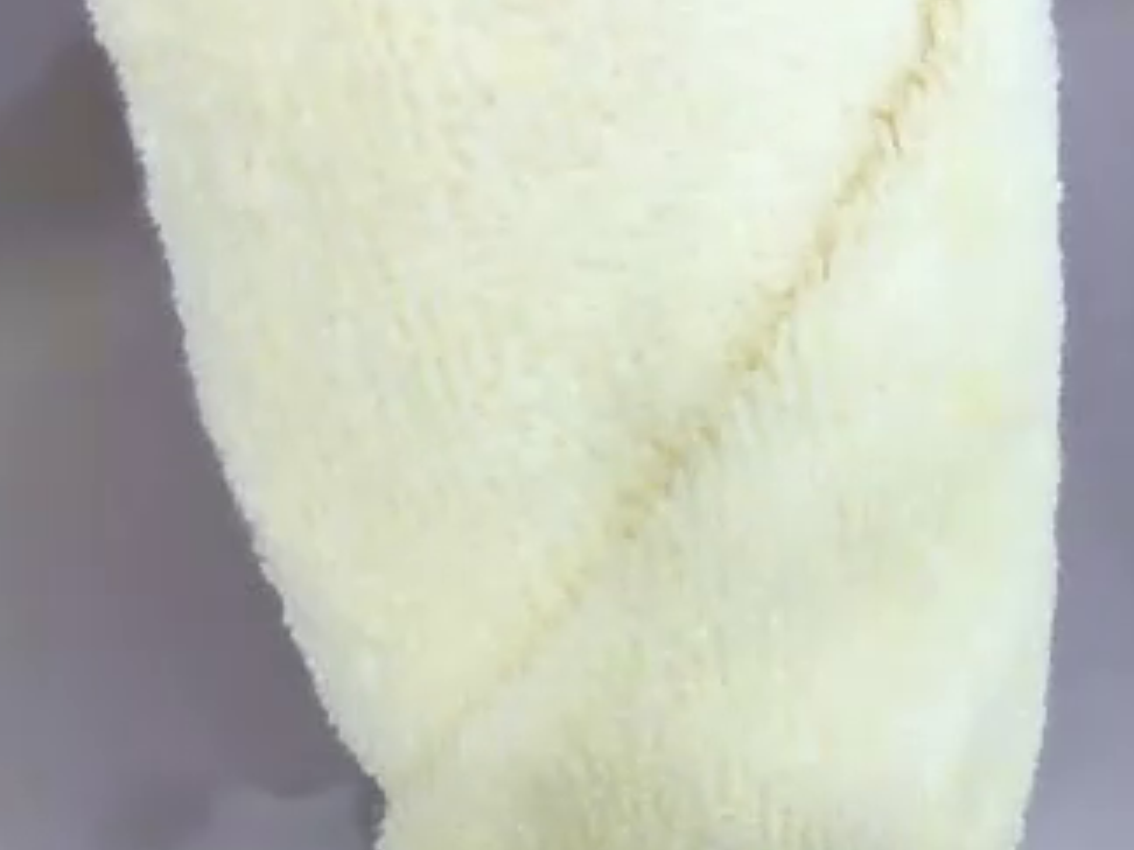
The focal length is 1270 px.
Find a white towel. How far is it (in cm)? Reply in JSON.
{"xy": [586, 61], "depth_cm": 6.4}
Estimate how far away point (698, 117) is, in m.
0.07
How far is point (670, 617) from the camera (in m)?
0.08
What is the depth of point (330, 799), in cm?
15.5
